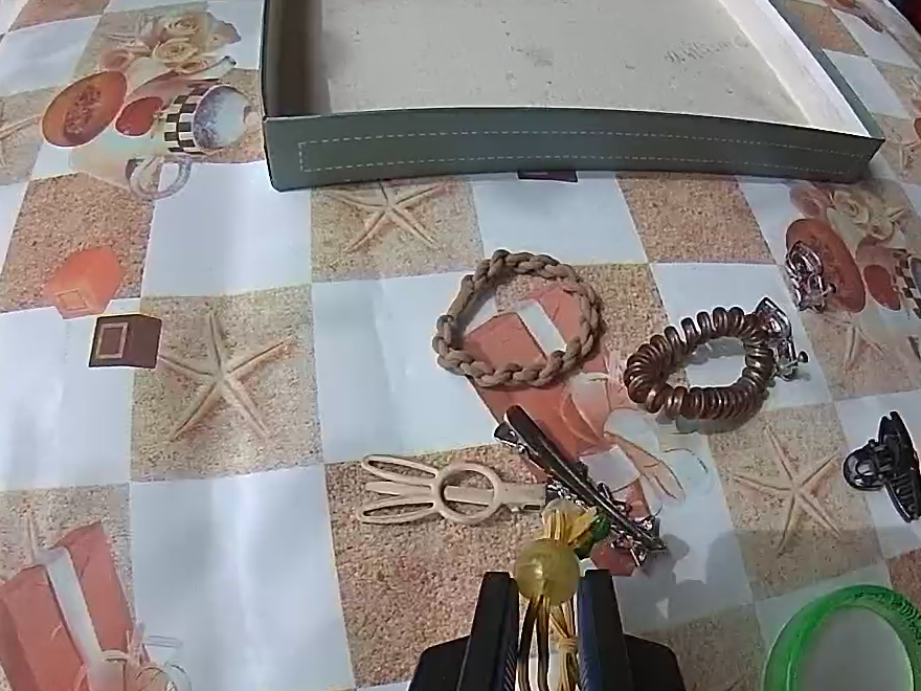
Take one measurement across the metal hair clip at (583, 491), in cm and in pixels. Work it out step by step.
Physical span ≈ 6.4 cm
Edge pixels: (499, 423), (657, 551)
Apparent span = sqrt((657 - 499)^2 + (551 - 423)^2) = 203 px
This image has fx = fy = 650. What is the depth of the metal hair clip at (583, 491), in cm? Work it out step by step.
Depth = focal length * physical span / apparent span = 650 * 6.4 / 203 = 20.5 cm
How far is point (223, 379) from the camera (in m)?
0.190
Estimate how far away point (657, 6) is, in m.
0.334
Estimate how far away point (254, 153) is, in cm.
22.8
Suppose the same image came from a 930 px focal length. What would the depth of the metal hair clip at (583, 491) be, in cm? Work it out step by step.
Depth = focal length * physical span / apparent span = 930 * 6.4 / 203 = 29.3 cm
